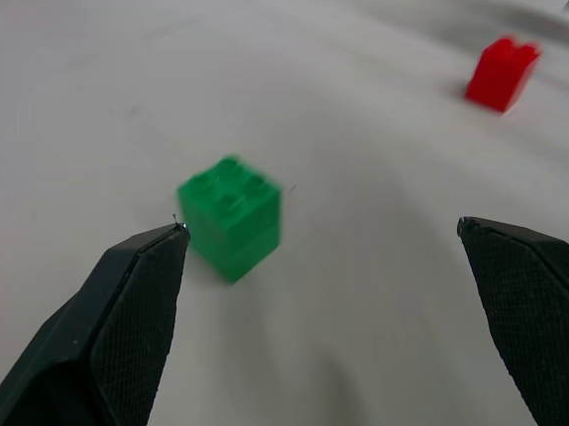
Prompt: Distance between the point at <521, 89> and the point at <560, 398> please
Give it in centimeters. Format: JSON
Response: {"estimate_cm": 29.0}

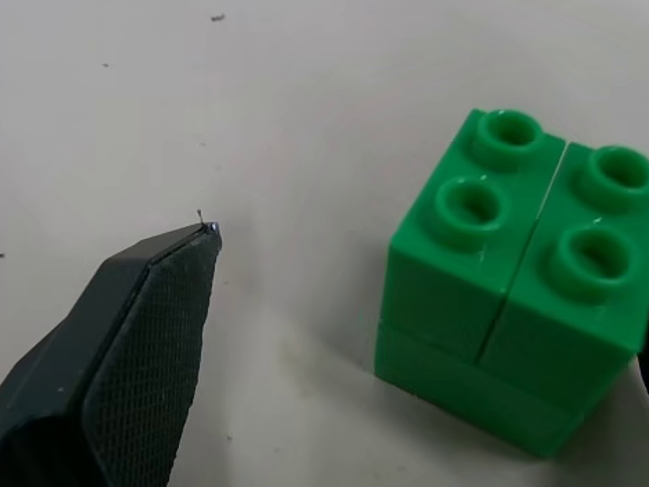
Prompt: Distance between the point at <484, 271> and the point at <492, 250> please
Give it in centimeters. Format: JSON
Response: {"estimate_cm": 0.4}

